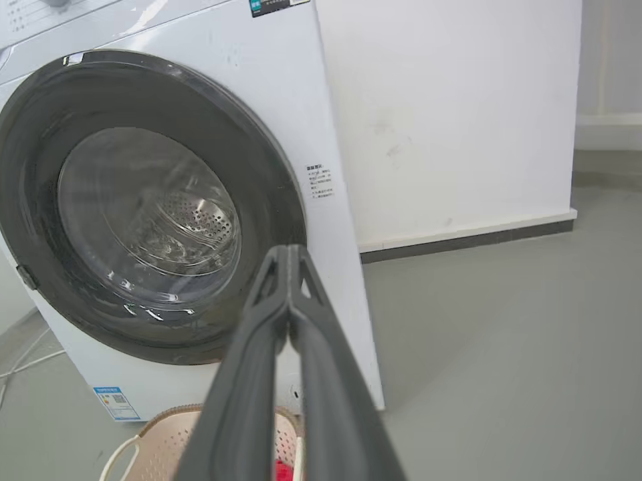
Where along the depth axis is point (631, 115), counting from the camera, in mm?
1392 millimetres

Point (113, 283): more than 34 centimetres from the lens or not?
Yes

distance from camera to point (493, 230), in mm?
1124 millimetres

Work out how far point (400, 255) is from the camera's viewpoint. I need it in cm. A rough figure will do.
118 centimetres

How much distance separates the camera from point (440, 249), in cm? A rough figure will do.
117 centimetres

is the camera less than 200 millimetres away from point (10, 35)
No

